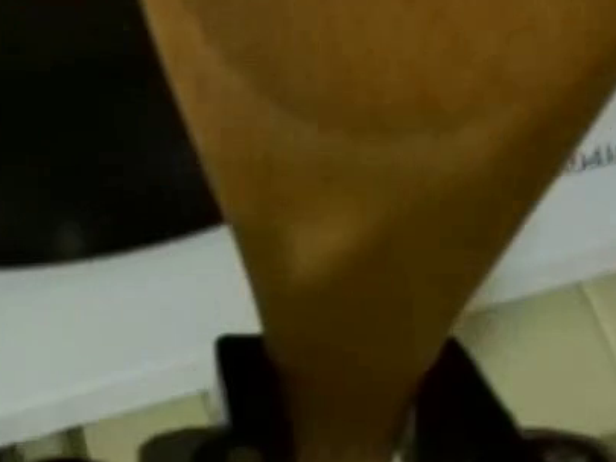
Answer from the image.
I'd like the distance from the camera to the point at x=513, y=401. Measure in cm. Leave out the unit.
47

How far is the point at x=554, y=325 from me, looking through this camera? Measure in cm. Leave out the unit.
48

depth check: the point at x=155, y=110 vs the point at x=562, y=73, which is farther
point at x=155, y=110

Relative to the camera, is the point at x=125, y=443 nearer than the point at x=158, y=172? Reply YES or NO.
NO

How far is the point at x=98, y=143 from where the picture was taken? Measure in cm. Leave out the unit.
37

